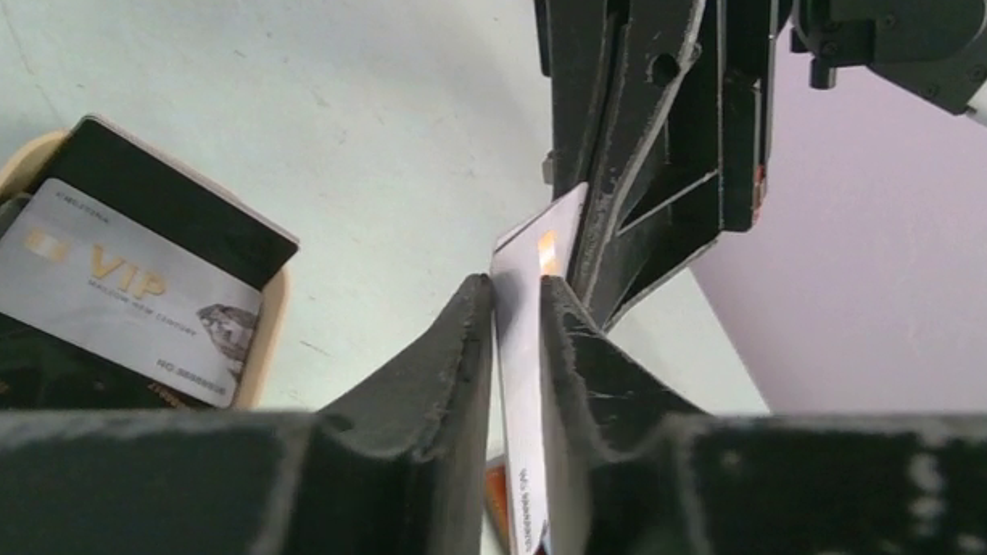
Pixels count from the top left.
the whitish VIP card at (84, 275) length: 9 centimetres
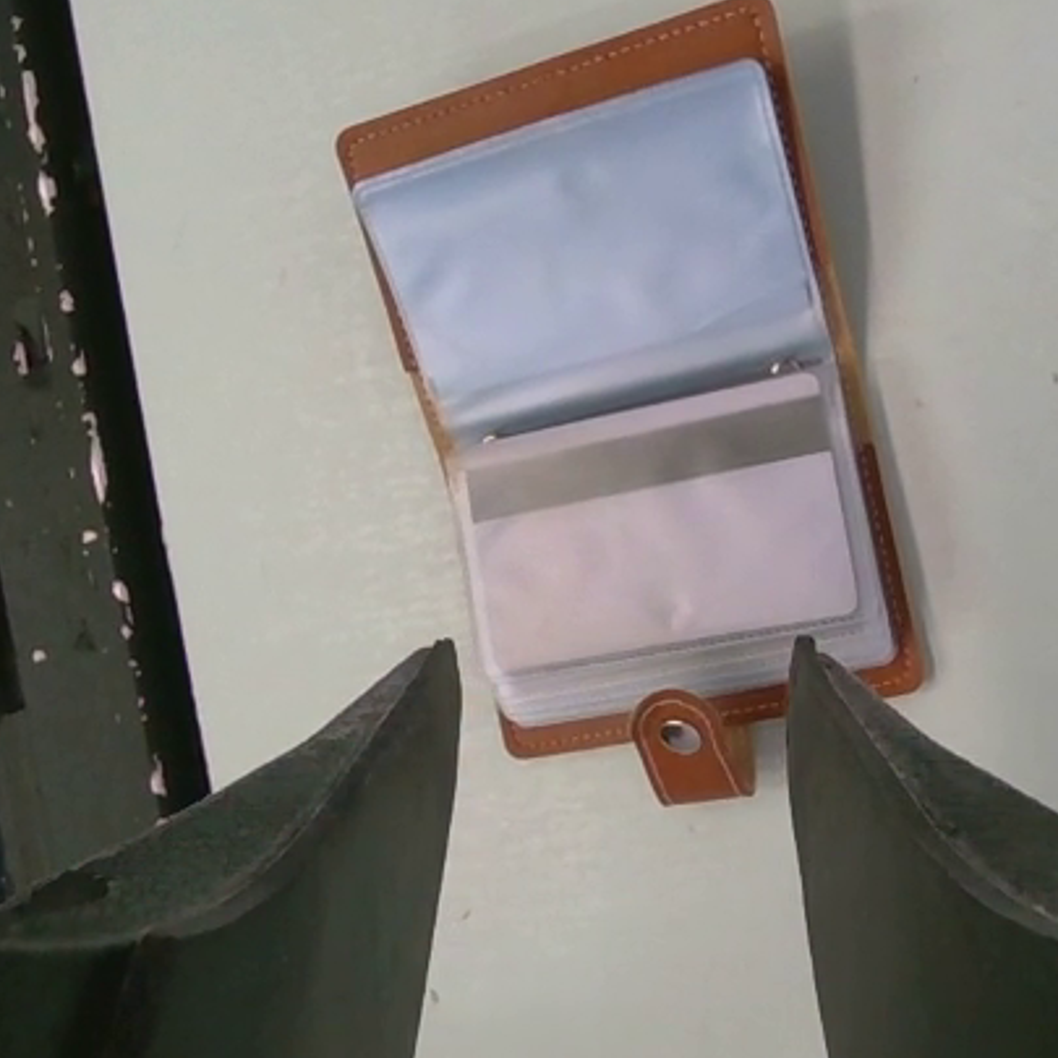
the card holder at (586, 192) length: 15 centimetres
